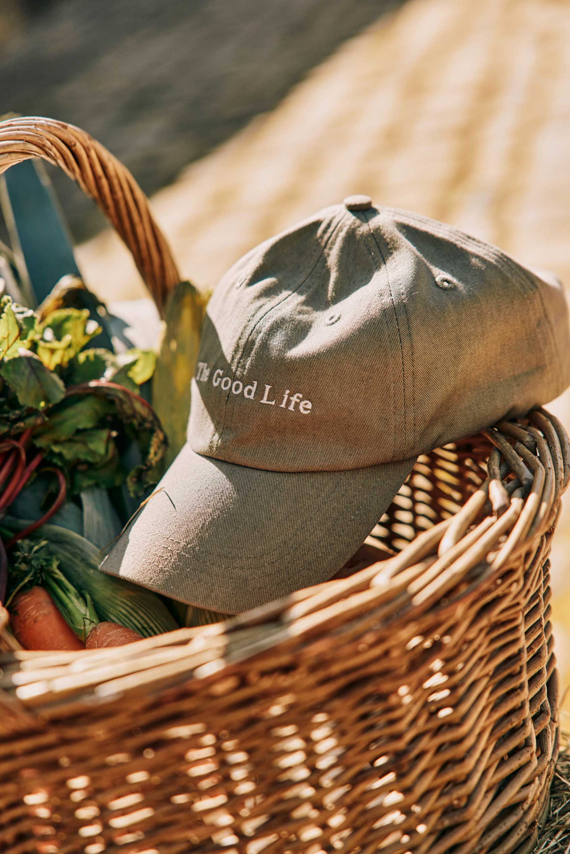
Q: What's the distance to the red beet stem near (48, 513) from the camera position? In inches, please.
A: Approximately 25.5 inches.
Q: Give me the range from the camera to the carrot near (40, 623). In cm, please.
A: 60.5 centimeters or so.
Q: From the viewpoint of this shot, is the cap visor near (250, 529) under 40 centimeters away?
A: no
